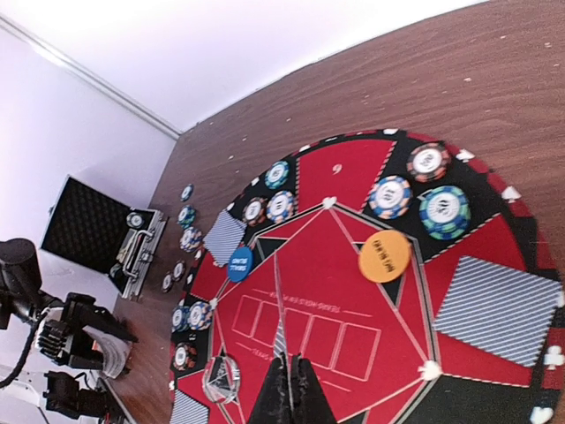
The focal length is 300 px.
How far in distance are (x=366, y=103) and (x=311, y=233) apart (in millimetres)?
183

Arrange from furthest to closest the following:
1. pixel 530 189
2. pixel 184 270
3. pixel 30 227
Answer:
pixel 30 227 > pixel 184 270 > pixel 530 189

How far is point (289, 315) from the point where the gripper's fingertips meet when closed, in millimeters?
212

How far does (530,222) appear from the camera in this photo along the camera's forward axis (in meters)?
0.177

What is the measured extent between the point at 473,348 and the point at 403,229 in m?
0.121

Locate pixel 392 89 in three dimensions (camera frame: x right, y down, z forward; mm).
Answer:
(132, -151, 341)

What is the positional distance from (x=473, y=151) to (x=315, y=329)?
22.4 cm

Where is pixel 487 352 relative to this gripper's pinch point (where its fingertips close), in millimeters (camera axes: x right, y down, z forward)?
(139, 46, 69)

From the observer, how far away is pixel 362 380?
215 mm

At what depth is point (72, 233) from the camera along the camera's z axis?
632 mm

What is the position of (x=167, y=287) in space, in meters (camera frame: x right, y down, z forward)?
(-0.214, 0.139, 0.495)

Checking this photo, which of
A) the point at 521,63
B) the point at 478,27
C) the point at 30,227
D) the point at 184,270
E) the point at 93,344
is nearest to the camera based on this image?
the point at 521,63

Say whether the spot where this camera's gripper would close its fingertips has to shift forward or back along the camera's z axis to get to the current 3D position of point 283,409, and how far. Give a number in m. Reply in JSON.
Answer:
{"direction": "back", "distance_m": 0.030}

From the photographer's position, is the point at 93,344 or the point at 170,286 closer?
the point at 93,344

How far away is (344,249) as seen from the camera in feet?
0.948

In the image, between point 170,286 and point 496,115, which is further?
point 170,286

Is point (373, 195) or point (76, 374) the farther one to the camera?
point (76, 374)

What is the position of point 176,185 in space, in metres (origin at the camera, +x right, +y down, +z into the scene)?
(-0.265, -0.059, 0.682)

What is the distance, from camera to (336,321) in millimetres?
258

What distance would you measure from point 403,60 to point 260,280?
342 mm

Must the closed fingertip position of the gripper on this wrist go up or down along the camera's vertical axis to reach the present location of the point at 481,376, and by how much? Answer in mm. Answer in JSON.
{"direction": "down", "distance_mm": 62}

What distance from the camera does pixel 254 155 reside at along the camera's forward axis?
0.487m

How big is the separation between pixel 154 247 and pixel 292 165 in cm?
37.9

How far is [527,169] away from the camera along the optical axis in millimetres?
194

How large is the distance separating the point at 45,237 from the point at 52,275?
11.2cm

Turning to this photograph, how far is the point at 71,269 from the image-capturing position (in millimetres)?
646

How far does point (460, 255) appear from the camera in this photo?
20.9 cm
